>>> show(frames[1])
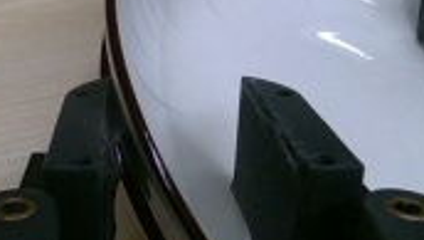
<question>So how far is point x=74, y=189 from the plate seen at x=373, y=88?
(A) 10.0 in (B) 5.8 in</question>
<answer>(B)</answer>
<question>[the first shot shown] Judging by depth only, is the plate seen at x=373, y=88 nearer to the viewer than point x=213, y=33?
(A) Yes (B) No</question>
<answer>(B)</answer>
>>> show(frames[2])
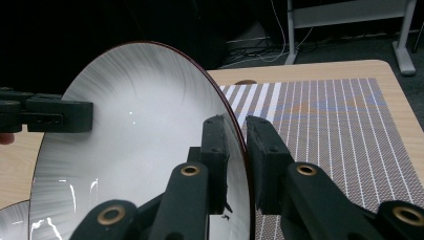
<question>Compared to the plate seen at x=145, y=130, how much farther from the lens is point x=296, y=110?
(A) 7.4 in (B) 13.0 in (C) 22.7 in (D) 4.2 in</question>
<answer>(A)</answer>
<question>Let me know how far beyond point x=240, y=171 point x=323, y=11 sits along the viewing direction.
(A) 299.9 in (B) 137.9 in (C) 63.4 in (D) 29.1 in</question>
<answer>(C)</answer>
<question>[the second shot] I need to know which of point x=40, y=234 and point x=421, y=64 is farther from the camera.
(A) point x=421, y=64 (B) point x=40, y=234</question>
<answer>(A)</answer>
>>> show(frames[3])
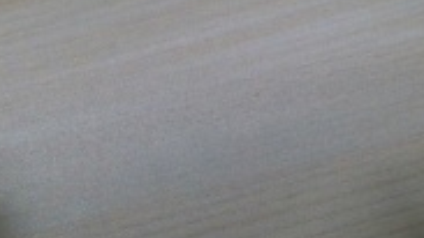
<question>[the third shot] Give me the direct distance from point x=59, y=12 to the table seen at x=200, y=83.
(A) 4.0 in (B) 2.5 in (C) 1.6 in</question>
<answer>(C)</answer>
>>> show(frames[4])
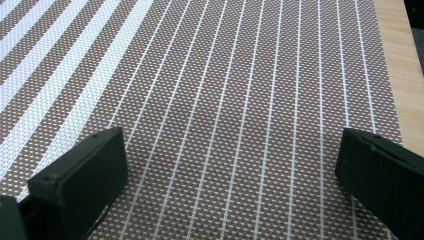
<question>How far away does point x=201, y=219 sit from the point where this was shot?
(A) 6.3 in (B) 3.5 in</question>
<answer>(B)</answer>
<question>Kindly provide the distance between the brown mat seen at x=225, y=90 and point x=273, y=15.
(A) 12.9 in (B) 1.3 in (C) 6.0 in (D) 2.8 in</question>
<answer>(D)</answer>
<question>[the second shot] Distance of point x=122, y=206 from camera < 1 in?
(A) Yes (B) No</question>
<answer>(B)</answer>
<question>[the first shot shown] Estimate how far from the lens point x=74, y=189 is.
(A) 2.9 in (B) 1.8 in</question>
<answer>(A)</answer>
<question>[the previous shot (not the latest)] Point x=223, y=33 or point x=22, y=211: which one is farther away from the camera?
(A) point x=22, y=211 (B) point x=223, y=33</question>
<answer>(B)</answer>
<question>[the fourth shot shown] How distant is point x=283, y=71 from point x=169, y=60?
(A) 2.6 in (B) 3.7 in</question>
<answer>(A)</answer>
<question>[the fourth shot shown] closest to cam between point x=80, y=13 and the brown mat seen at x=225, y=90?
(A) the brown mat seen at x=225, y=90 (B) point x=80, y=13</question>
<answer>(A)</answer>
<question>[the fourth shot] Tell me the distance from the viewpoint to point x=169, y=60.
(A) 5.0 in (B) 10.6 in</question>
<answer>(A)</answer>
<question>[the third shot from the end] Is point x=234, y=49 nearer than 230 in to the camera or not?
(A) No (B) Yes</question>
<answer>(B)</answer>
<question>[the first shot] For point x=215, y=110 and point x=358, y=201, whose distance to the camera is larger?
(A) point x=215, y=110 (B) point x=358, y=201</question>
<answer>(A)</answer>
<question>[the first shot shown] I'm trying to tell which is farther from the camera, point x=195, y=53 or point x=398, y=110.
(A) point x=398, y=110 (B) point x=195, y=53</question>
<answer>(A)</answer>
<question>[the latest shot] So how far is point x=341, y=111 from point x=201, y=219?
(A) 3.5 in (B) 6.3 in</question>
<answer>(A)</answer>
